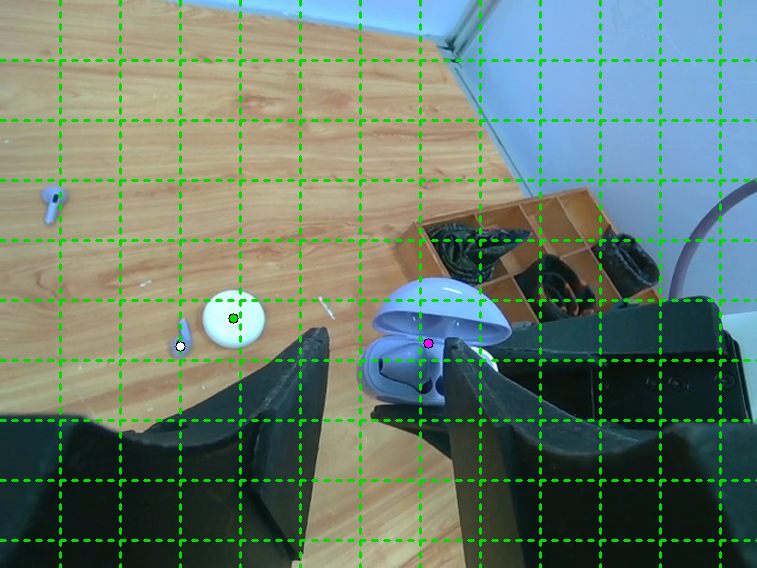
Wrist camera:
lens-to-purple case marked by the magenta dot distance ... 6.0 inches
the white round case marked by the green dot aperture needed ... 1.9 inches
